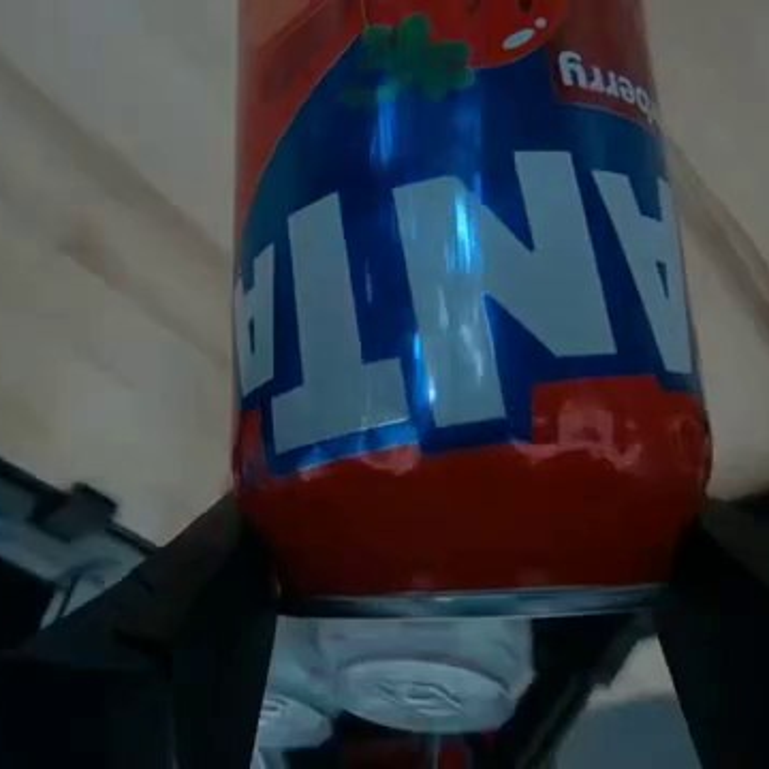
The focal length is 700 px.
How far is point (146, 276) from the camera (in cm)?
26.2
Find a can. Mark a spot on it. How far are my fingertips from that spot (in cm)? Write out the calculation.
Where the fingertips would meet: pixel (453, 508), depth ~ 10.9 cm
Can: pixel (471, 458), depth ~ 7.1 cm
Ahead = object depth - fingertip depth = 7.1 - 10.9 = -3.8 cm
Right of the fingertips ~ -0.2 cm
Down from the fingertips ~ -1.2 cm
Total distance = sqrt(ahead**2 + right**2 + down**2) = sqrt((-3.8)**2 + (-0.2)**2 + (-1.2)**2) = 4.0 cm
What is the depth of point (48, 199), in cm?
24.2
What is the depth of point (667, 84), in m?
0.191
